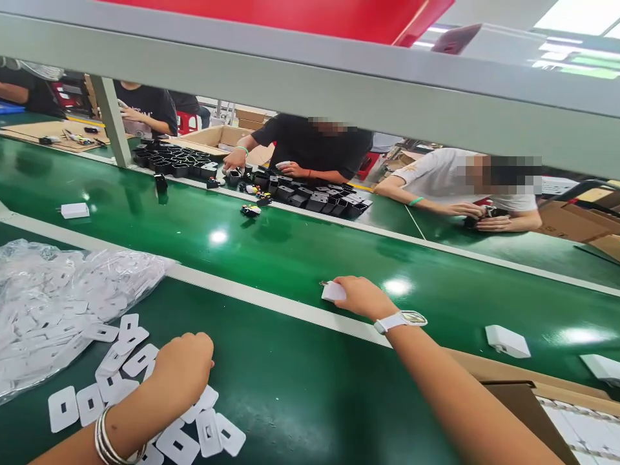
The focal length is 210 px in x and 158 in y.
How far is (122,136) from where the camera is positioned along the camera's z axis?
0.555 meters

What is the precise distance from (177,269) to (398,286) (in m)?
0.563

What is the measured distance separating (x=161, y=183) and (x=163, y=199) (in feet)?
0.260

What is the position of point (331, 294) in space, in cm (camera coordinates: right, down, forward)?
(3.6, 17.0, 48.3)

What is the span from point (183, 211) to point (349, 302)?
0.765 metres

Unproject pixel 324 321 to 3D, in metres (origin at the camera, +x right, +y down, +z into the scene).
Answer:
(0.022, 0.227, 0.447)

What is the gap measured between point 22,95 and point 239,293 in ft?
5.303

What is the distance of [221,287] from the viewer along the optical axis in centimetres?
40.6

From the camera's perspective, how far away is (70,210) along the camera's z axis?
1.248ft

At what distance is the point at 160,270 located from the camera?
0.353 metres

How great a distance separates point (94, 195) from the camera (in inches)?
29.55

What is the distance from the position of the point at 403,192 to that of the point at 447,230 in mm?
273

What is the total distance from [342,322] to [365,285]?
0.387 feet

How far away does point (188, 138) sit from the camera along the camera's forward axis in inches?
43.08

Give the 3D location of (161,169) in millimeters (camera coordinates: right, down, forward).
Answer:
(-528, -307, 656)

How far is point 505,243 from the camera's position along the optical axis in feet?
3.575

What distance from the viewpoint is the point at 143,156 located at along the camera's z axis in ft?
2.199

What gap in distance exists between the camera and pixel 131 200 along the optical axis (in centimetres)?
79.7
